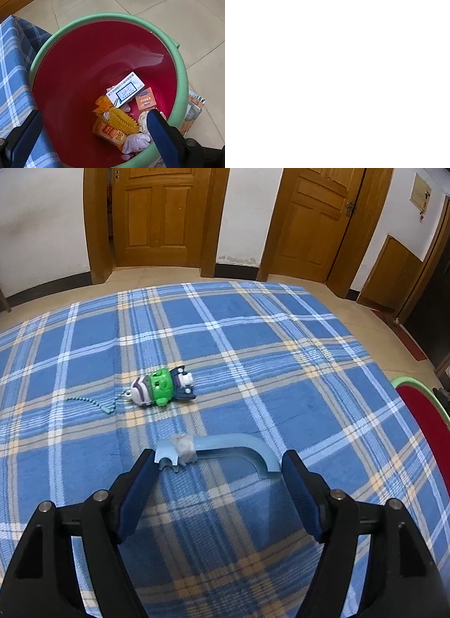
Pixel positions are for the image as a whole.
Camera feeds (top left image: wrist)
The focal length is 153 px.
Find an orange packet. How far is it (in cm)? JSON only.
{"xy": [145, 97], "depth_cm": 34.8}
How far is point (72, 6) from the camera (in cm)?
128.4
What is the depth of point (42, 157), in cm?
13.5
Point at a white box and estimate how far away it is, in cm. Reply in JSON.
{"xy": [124, 88], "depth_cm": 36.4}
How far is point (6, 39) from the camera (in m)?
0.295
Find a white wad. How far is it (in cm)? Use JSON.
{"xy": [135, 142], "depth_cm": 30.7}
